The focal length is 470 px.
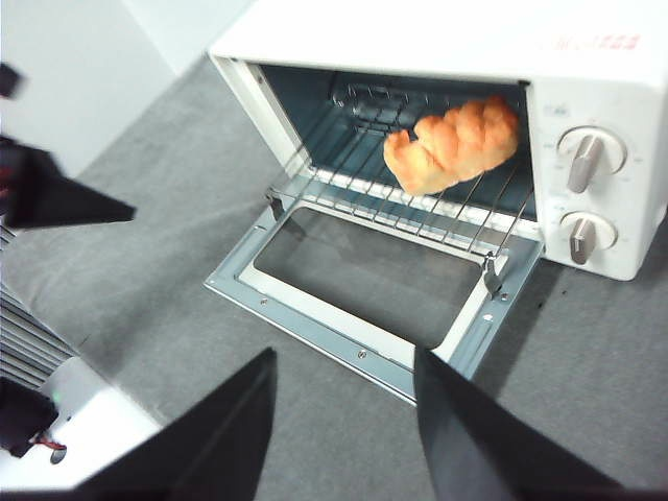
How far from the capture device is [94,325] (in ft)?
1.877

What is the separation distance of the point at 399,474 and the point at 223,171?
471 millimetres

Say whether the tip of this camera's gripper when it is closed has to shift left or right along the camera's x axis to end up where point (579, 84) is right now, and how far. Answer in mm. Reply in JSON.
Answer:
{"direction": "right", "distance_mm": 122}

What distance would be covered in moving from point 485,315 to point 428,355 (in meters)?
0.273

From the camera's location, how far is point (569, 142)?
27.5 centimetres

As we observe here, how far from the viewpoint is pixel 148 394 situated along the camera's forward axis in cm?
48.2

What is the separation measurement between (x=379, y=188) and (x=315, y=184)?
0.085m

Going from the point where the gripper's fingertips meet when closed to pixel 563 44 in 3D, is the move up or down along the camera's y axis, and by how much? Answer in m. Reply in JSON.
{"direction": "up", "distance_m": 0.142}

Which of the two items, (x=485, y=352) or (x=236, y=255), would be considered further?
(x=236, y=255)

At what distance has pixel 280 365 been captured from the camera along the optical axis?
45.1cm

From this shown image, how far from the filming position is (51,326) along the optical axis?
60.0 centimetres

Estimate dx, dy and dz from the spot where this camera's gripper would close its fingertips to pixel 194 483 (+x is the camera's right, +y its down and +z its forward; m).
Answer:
(-0.023, 0.006, -0.052)

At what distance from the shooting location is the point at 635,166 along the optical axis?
0.867 ft

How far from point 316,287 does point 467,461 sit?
0.411 m

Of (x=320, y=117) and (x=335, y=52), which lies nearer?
(x=335, y=52)

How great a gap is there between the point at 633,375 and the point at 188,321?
422 millimetres

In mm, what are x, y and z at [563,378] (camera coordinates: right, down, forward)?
(164, 96, 351)

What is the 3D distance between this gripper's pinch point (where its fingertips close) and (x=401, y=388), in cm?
26.8

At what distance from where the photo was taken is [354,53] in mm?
334

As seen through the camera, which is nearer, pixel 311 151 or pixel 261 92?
pixel 261 92

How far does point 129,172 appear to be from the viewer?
760mm

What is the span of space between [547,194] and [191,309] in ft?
1.278

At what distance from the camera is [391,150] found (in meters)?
0.383

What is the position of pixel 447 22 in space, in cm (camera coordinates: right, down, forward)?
(6.9, -15.0, 31.3)

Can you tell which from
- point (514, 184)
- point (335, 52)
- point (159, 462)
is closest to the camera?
point (159, 462)

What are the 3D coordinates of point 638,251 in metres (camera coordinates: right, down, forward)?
(0.200, 0.001, 0.320)

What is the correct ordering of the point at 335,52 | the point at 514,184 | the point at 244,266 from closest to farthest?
1. the point at 335,52
2. the point at 514,184
3. the point at 244,266
